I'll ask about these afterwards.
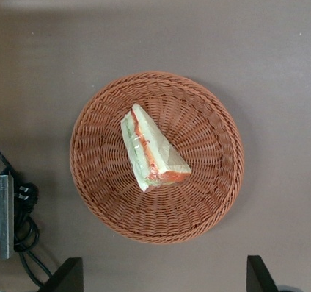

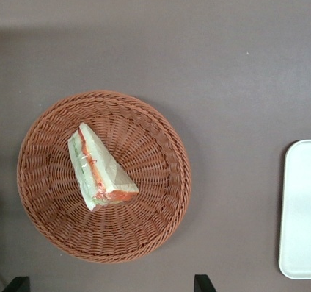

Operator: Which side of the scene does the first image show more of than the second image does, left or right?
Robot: left
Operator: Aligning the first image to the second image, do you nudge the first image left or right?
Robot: left
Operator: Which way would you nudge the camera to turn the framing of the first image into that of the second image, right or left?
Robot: right
